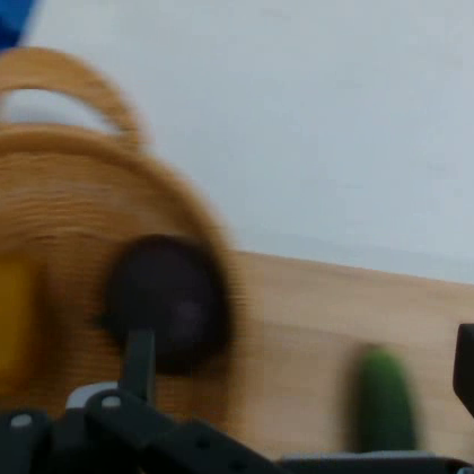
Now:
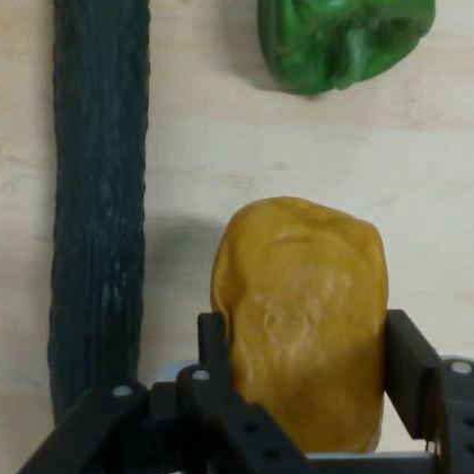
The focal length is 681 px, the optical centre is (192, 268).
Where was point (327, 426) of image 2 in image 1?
out of view
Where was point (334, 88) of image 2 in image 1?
out of view
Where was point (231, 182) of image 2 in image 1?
out of view
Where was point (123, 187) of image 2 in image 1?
out of view
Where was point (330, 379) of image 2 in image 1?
out of view
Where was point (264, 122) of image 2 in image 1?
out of view
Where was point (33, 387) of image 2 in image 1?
out of view
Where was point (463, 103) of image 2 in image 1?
out of view
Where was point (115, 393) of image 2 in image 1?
on the gripper
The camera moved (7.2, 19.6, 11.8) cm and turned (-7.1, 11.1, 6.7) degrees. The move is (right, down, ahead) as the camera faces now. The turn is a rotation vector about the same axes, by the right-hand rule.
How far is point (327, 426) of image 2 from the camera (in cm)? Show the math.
Same point in image 1: out of view, so can't triangulate
Depth ≈ 17.4 cm
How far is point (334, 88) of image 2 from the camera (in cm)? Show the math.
Same point in image 1: out of view, so can't triangulate
Depth ≈ 30.3 cm
